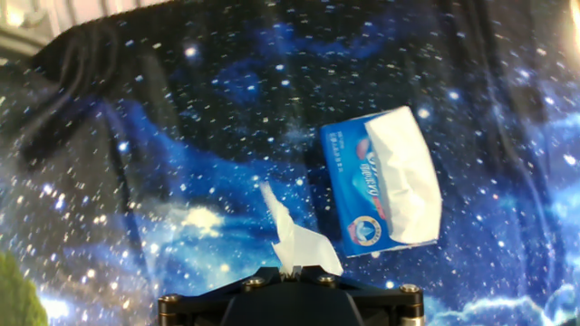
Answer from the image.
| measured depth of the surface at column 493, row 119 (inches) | 17.6 |
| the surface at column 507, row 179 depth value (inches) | 17.8 |
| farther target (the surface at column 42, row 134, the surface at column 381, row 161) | surface at column 42, row 134 |
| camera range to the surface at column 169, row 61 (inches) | 18.2 |
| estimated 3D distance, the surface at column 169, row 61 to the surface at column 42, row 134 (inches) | 6.8 |
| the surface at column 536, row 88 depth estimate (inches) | 17.5 |
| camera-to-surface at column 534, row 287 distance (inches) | 18.0 |
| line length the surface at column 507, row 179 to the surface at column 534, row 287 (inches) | 4.9 |
